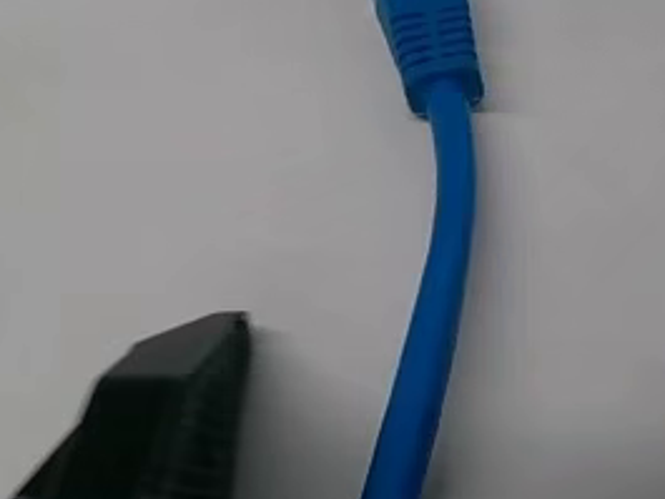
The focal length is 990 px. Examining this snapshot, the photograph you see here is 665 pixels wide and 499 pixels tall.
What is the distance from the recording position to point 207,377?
0.082 metres

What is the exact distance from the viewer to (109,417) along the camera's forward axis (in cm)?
7.4

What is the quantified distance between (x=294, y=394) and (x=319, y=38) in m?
0.051

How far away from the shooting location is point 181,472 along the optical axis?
0.237 feet

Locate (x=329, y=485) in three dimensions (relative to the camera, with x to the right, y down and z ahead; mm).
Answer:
(0, 23, 95)

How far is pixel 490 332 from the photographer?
0.340 feet

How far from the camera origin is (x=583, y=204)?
0.369 ft

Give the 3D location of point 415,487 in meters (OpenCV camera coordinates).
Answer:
(0.007, 0.021, 0.088)

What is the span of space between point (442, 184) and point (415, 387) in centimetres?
2.5

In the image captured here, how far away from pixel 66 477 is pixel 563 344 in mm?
54

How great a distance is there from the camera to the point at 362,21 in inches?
5.13

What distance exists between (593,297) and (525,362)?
1.1 centimetres

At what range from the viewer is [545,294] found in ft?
0.347

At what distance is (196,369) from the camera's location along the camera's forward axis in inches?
3.17

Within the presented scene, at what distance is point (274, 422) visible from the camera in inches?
3.88

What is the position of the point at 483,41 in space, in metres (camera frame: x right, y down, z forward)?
(0.019, -0.027, 0.127)
